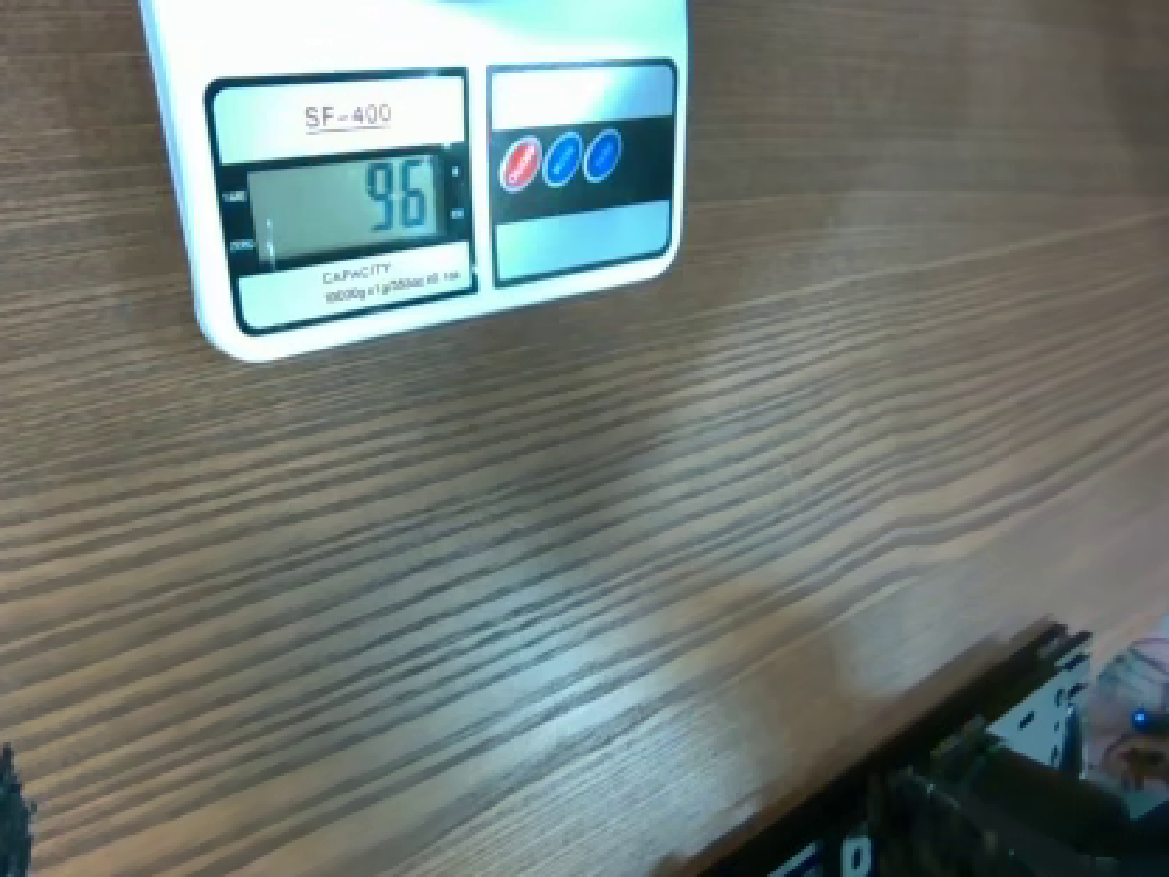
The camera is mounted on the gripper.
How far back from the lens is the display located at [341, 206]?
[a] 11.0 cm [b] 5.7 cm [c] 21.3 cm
c
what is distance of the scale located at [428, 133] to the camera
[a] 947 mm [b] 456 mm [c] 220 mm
c
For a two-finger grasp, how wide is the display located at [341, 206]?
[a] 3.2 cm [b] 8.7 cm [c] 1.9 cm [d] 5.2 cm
c
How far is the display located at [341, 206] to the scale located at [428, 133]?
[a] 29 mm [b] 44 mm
a
